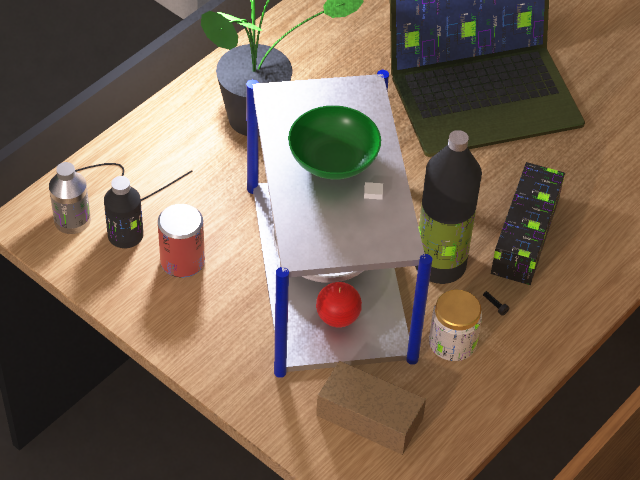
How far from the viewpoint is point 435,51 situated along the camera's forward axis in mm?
2945

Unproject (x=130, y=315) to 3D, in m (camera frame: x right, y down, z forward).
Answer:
(-0.308, 0.123, 2.599)

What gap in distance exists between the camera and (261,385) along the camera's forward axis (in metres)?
2.522

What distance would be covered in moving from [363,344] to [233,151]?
1.570ft

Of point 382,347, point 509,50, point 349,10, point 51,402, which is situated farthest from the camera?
point 51,402

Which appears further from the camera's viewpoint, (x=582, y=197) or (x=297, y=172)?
(x=582, y=197)

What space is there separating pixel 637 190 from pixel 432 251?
0.438m

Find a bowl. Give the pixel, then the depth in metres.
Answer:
(334, 141), 2.497 metres

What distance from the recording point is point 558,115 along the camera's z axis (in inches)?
114.06

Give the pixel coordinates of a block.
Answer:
(373,190)

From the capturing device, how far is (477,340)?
2554mm

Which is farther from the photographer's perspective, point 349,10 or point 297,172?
point 349,10

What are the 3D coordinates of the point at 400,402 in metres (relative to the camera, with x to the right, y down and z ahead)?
(0.123, 0.248, 2.441)

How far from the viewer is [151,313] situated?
102.49 inches

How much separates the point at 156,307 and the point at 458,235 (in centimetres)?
50.5

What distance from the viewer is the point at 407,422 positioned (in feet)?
7.935

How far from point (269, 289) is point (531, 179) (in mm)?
489

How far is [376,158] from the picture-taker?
8.147ft

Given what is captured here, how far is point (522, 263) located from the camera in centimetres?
262.9
